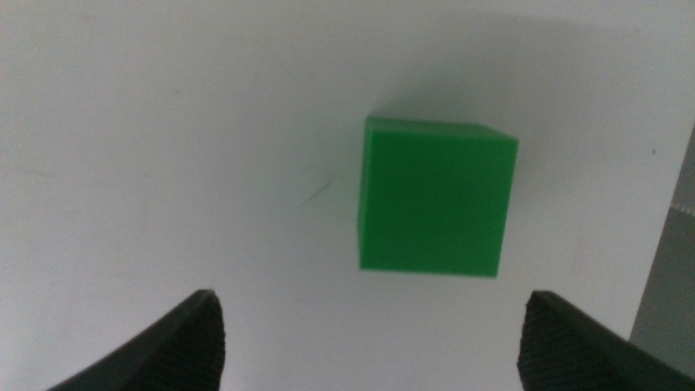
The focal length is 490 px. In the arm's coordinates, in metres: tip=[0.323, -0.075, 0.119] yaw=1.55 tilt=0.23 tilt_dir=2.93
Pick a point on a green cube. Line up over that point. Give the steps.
Green cube: at (438, 166)
Where the gripper would land: (350, 242)
Error right in the picture ~ 0.025 m
Error up in the picture ~ 0.038 m
Picture right, in the arm's axes = (cos(yaw), sin(yaw)) = (cos(1.55), sin(1.55)) = (0.021, 1.000)
Picture up, in the arm's axes = (-sin(yaw), cos(yaw)) = (-1.000, 0.021)
Move = error right * picture right + error up * picture up = 0.025 * (0.021, 1.000) + 0.038 * (-1.000, 0.021) = (-0.037, 0.026) m
New position = tip + move = (0.323, -0.075) + (-0.037, 0.026) = (0.286, -0.049) m
Length of the move = sqrt((-0.037)**2 + 0.026**2) = 0.045 m
Lined up before the move (within 0.02 m)? 0.045 >= 0.02, so no
